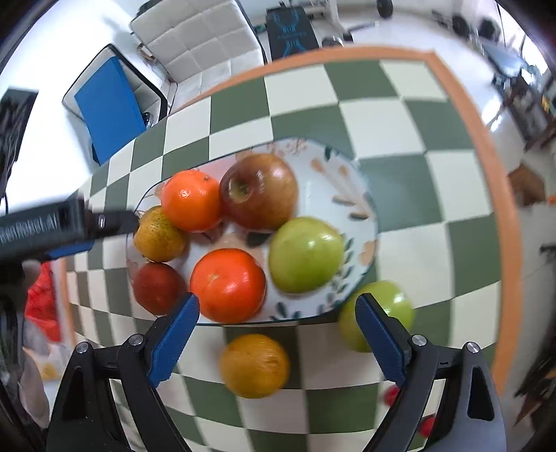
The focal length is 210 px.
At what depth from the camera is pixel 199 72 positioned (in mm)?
675

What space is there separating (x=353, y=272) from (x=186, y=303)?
0.122 metres

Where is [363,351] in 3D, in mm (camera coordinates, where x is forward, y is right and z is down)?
(136, 66, 88)

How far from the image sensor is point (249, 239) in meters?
0.202

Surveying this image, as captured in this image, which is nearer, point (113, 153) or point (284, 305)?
point (284, 305)

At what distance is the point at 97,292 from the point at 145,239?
0.250 m

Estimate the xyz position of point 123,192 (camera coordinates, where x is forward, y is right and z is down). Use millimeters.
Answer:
(276, -245, -69)

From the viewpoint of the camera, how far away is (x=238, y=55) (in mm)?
628

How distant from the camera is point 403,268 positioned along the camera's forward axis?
0.554ft

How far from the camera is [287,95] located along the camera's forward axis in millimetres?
217

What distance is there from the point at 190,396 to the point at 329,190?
0.999 feet

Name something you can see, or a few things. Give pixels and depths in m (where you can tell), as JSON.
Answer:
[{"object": "patterned white plate", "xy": [351, 195], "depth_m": 0.169}, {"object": "red fruit", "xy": [158, 287], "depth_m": 0.170}, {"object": "yellow-orange fruit", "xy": [158, 236], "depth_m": 0.175}, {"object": "dark red apple", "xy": [261, 191], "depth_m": 0.144}, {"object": "green apple", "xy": [395, 302], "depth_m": 0.129}, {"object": "white cushioned seat", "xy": [198, 42]}]

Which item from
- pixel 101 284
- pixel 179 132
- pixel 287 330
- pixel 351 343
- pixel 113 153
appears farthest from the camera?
pixel 113 153

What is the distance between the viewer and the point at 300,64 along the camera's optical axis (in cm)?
21.7

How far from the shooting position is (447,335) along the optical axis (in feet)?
0.478

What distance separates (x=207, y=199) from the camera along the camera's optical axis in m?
0.167

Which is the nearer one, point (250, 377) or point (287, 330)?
point (250, 377)

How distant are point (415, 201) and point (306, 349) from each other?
17.6cm
